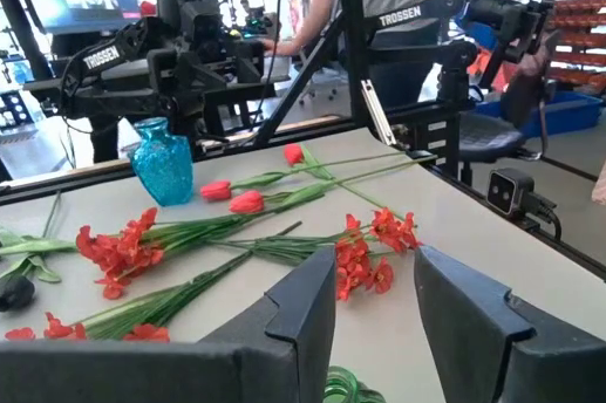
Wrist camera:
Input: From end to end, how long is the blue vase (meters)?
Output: 0.132 meters
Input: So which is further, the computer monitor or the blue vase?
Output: The computer monitor
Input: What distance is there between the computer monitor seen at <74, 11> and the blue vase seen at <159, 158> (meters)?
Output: 0.944 meters
